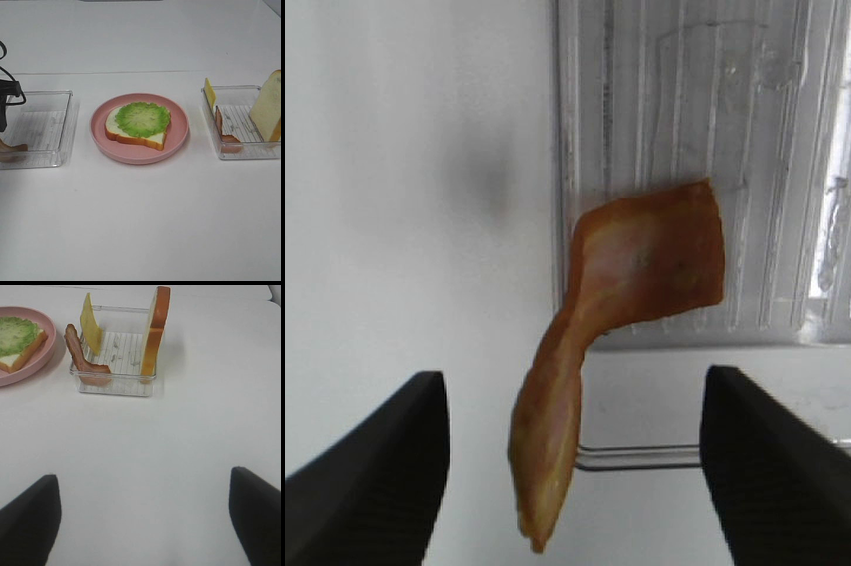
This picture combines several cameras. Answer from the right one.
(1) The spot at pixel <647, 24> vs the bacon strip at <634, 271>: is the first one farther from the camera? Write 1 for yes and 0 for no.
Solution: 0
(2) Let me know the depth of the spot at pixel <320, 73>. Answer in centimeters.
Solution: 16.6 centimeters
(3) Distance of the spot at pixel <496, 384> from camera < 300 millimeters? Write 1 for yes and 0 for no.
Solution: 1
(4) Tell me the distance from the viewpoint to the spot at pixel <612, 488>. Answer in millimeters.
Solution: 230 millimeters
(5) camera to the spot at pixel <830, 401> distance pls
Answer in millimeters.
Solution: 218 millimeters
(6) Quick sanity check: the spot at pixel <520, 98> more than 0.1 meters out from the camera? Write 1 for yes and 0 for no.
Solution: 1
